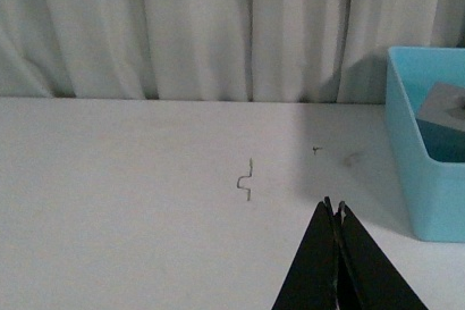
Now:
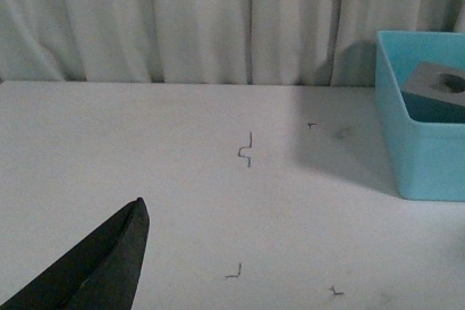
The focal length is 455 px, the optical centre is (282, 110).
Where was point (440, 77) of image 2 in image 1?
[458, 101]
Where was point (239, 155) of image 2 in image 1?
[238, 185]
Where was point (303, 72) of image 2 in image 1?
[307, 87]
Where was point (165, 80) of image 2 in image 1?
[158, 96]
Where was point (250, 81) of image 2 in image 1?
[250, 97]
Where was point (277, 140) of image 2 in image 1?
[279, 167]
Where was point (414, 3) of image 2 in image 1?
[429, 17]
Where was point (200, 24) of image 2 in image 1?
[196, 39]
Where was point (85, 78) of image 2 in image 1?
[74, 95]
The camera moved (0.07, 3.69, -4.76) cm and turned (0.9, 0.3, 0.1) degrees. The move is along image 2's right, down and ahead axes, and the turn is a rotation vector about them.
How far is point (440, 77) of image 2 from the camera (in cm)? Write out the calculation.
In image 1: (458, 101)
Lens distortion: small
Without the rotation = (458, 101) rotated by (-0.9, -0.3, -0.1) degrees = (455, 108)
Shift in y = 108 - 77 = 31 px
Pixels from centre = 108 - 110 = -2 px
Depth = (focal length * move down - pixels from centre * move ahead) / shift = (455 * 3.69 - (-2) * (-4.76)) / 31 = (1678.95 - 9.52) / 31 = 1669.43 / 31 = 53.9 cm
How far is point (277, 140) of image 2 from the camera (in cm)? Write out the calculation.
In image 1: (279, 167)
Lens distortion: small
Without the rotation = (279, 167) rotated by (-0.9, -0.3, -0.1) degrees = (277, 174)
Shift in y = 174 - 140 = 34 px
Pixels from centre = 174 - 110 = 64 px
Depth = (focal length * move down - pixels from centre * move ahead) / shift = (455 * 3.69 - 64 * (-4.76)) / 34 = (1678.95 - (-304.64)) / 34 = 1983.59 / 34 = 58.3 cm
